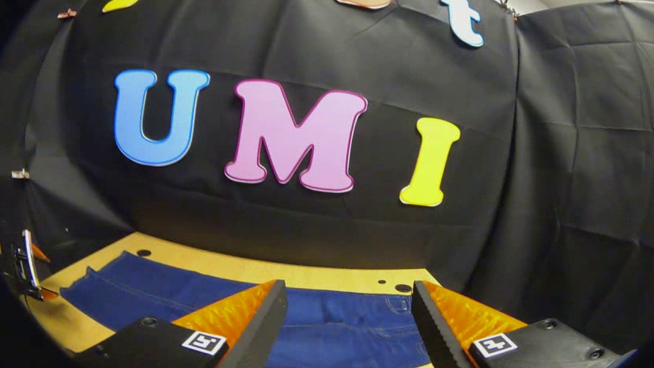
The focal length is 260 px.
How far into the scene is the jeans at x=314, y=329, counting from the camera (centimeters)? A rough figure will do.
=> The jeans at x=314, y=329 sits about 48 cm away.
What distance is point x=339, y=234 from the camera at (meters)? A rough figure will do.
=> Looks like 0.78 m.
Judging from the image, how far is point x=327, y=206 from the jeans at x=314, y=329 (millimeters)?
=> Looks like 396 mm.
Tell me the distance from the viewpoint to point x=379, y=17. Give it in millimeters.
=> Somewhere near 650 mm.
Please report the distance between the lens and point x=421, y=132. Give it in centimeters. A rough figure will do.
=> Around 73 cm.
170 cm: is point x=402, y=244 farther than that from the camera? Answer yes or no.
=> No.
